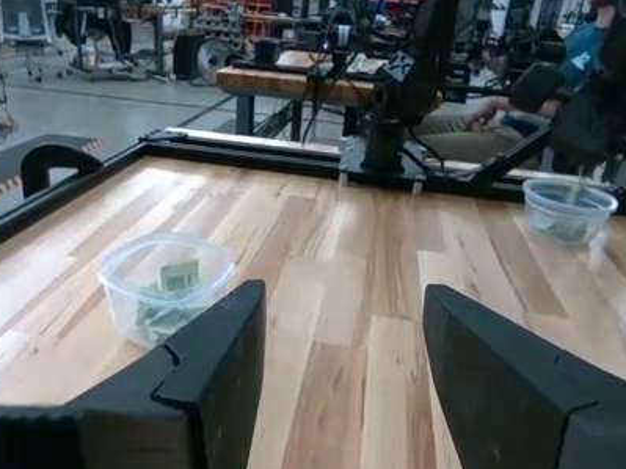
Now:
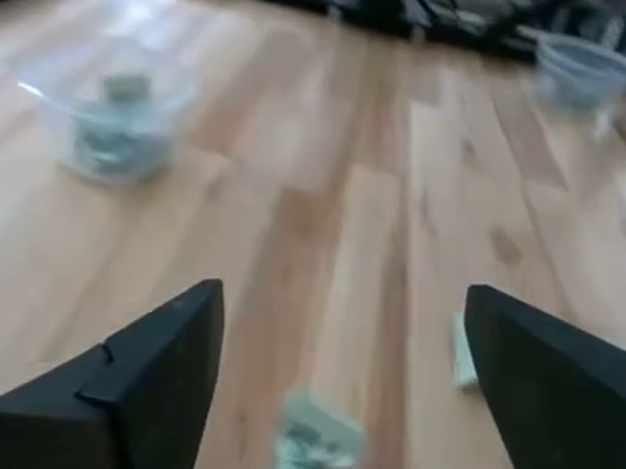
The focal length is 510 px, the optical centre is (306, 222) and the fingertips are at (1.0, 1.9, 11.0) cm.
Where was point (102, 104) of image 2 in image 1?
[160, 287]
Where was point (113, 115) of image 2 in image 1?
[170, 296]
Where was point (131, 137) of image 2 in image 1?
[183, 312]
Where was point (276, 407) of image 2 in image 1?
out of view
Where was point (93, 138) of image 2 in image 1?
[152, 316]
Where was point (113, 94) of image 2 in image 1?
[168, 279]
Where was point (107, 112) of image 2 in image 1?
[164, 294]
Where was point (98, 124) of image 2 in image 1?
[157, 304]
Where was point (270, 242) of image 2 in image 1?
[305, 394]
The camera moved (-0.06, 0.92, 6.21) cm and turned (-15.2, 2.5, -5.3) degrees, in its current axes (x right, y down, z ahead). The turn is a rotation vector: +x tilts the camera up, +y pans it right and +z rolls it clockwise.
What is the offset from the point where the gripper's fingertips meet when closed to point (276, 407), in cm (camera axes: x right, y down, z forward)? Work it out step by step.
In image 1: out of view, so can't triangulate
Estimated depth ≈ 21.3 cm
Right of the camera = (x - centre x) · depth / focal length = (276 - 306) · 21.3 / 510 = -1.3 cm
Down from the camera = (y - centre y) · depth / focal length = (407 - 222) · 21.3 / 510 = 7.7 cm
From the fingertips = (right, down, depth) - fingertips = (-1.3, 7.7, 21.3) - (1.0, 1.9, 11.0) = (-2.3, 5.8, 10.3) cm
Between the fingers? no
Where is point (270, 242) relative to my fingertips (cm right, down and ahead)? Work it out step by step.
In image 1: (305, 394)
Lens distortion: small
Without the rotation = (305, 394) rotated by (15.2, -2.5, 5.3) degrees = (274, 251)
Parallax in y = 251 - 242 = 9 px, too small to triangulate
Estimated depth ≈ 29.5 cm
Right of the camera = (x - centre x) · depth / focal length = (270 - 306) · 29.5 / 510 = -2.1 cm
Down from the camera = (y - centre y) · depth / focal length = (242 - 222) · 29.5 / 510 = 1.2 cm
From the fingertips = (right, down, depth) - fingertips = (-2.1, 1.2, 29.5) - (1.0, 1.9, 11.0) = (-3.1, -0.7, 18.5) cm
Between the fingers? no
